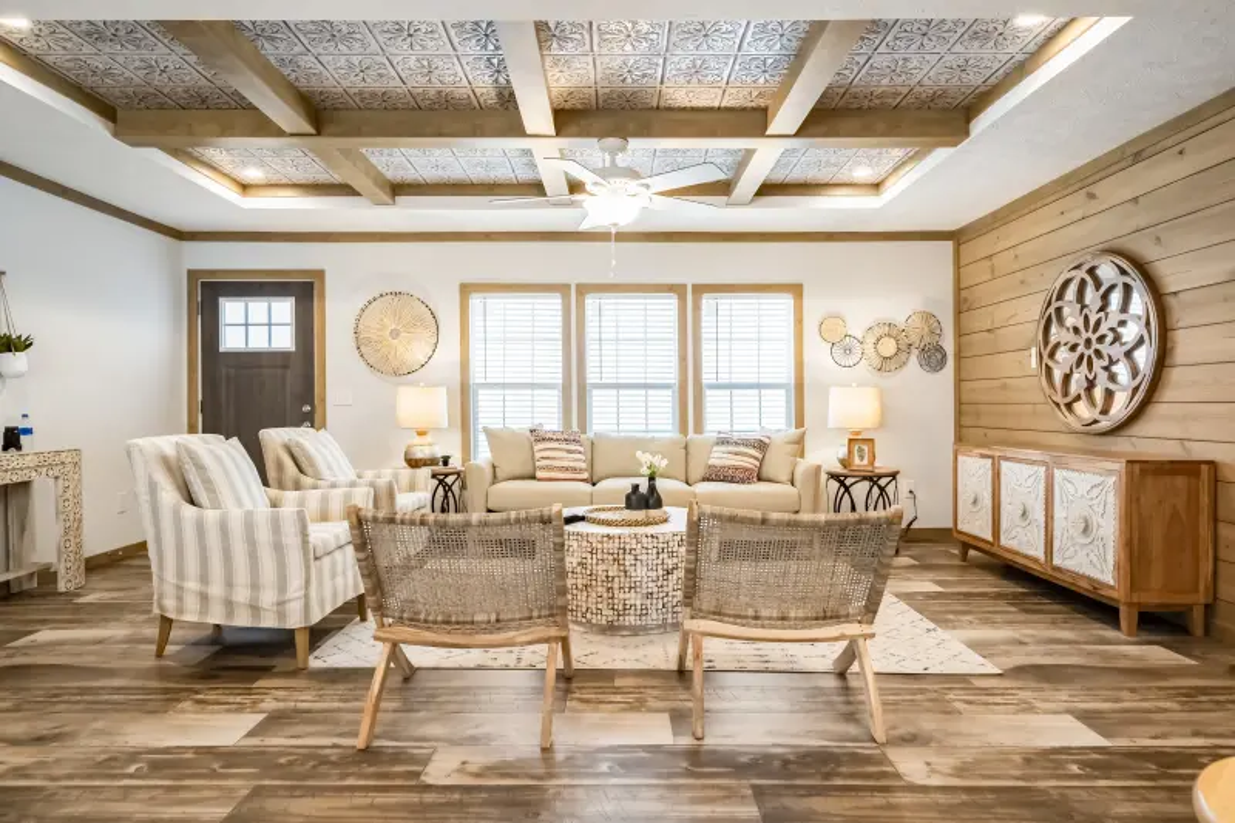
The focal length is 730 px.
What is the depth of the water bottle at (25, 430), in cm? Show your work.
Endpoints: (23, 412), (29, 451)
Real span ~ 24.9 cm
Span in the image = sqrt((29 - 23)**2 + (451 - 412)**2) = 39 px
Distance from the camera = focal length * real span / span in the image = 730 * 24.9 / 39 = 466.1 cm
